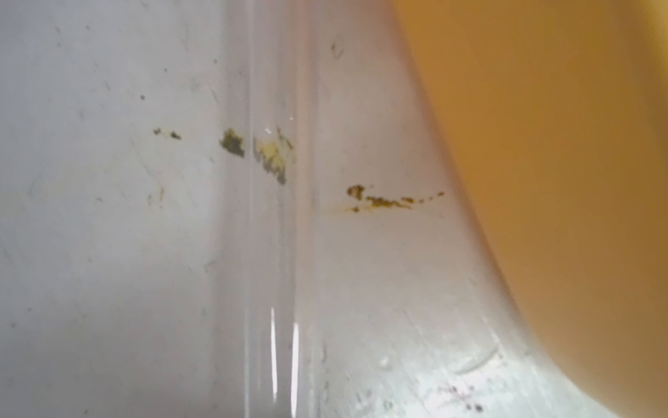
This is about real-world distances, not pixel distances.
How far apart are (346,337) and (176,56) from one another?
0.207 feet

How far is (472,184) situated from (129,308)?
2.80 inches

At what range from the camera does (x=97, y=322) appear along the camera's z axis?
0.285ft

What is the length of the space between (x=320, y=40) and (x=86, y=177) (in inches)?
2.11

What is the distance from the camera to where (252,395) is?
91 mm

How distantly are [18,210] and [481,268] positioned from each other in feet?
0.313

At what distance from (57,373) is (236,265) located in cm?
4.1

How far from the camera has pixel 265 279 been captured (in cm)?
9.3

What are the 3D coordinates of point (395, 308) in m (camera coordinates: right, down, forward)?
(0.012, 0.019, 0.101)

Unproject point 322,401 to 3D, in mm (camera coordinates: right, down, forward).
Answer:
(-3, 37, 96)

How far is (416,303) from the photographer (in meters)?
0.102

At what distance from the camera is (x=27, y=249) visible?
8.3 centimetres

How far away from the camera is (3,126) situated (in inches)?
3.22

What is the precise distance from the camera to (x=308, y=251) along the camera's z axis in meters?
0.095

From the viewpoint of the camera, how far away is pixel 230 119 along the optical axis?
0.300 feet

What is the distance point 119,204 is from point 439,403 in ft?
0.252

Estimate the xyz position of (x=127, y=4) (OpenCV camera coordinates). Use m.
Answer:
(-0.041, -0.038, 0.087)

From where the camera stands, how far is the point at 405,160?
0.332ft
